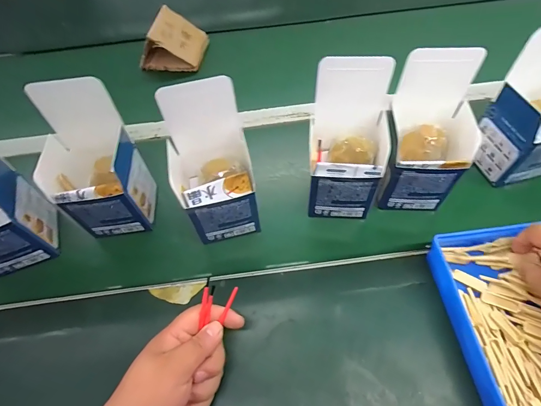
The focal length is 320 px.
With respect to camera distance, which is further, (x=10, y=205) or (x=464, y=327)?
(x=10, y=205)

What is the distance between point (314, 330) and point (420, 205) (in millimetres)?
222

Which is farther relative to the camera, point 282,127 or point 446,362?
point 282,127

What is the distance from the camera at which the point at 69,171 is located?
423 millimetres

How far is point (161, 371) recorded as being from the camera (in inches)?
11.07

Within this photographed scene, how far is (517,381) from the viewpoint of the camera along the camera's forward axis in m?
0.311

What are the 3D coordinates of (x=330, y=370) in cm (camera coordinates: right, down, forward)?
(6.3, 17.6, 33.9)

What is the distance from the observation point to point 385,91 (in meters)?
0.369

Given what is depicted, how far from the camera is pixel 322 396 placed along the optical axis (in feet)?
1.079

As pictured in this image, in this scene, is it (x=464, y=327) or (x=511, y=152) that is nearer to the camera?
(x=464, y=327)

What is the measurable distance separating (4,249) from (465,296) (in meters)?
0.533

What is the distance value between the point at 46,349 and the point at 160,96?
1.032 feet

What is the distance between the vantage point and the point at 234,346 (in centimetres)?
35.6

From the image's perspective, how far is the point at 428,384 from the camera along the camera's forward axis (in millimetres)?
332

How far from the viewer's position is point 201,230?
16.20 inches

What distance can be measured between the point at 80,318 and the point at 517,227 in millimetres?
512

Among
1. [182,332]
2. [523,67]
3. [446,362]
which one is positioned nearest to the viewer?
[182,332]

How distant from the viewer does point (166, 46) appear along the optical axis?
597 mm

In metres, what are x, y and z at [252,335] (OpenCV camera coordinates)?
(-0.020, 0.149, 0.363)

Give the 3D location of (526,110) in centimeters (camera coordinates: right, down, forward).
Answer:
(30.1, -10.9, 38.0)

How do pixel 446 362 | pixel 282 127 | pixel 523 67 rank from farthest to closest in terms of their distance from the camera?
pixel 282 127 → pixel 523 67 → pixel 446 362

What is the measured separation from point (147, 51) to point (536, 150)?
64.8 centimetres

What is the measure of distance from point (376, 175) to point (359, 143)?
0.151 ft
